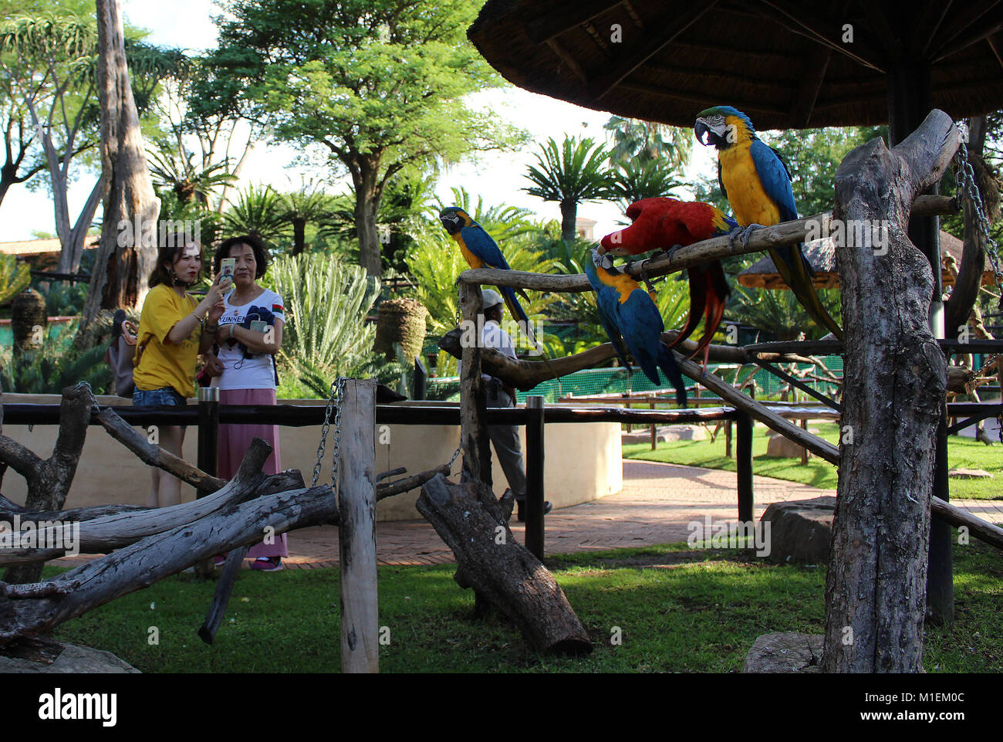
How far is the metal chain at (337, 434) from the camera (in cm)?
239.1
